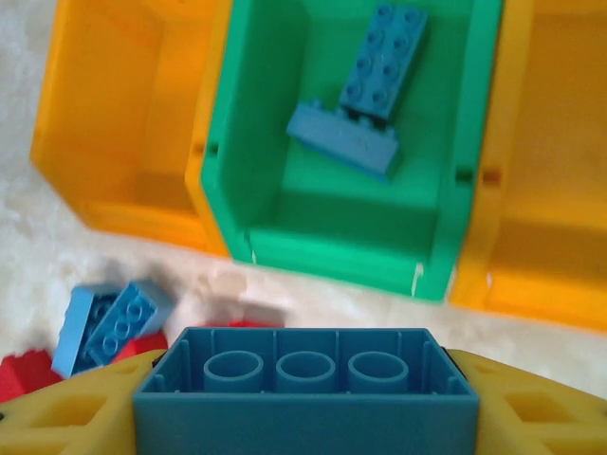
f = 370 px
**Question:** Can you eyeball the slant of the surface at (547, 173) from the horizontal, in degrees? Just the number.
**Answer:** 1

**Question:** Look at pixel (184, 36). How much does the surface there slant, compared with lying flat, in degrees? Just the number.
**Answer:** 2

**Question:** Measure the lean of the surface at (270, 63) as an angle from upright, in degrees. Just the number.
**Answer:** 2

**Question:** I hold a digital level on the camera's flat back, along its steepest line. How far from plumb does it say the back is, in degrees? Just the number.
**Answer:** 71

